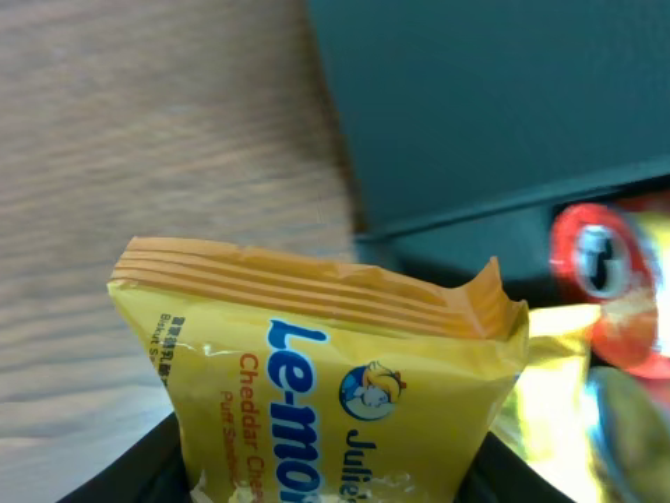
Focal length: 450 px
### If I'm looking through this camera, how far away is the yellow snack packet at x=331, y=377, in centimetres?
6.0 cm.

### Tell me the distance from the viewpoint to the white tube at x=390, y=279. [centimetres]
No white tube in this image.

